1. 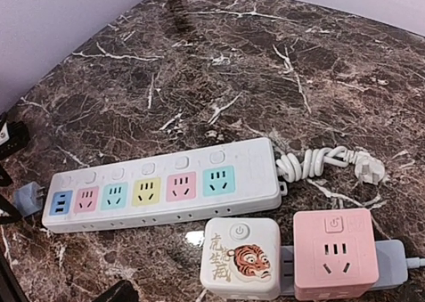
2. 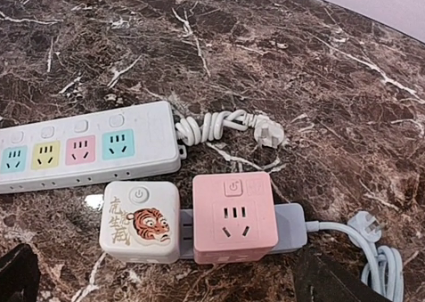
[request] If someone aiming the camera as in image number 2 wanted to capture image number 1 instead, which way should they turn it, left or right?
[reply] left
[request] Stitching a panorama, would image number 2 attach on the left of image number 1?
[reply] no
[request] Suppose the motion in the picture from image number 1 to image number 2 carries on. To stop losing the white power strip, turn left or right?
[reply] left
